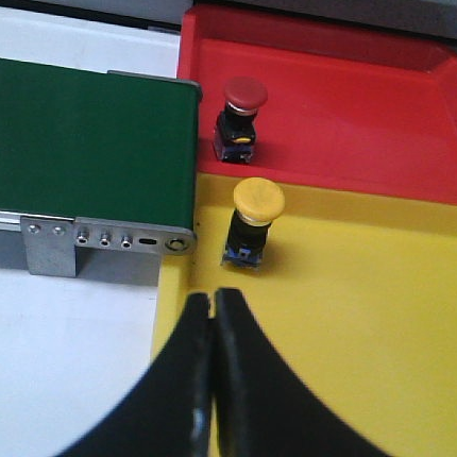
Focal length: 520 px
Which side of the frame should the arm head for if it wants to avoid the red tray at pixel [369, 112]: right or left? Left
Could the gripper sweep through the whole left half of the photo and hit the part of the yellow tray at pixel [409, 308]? No
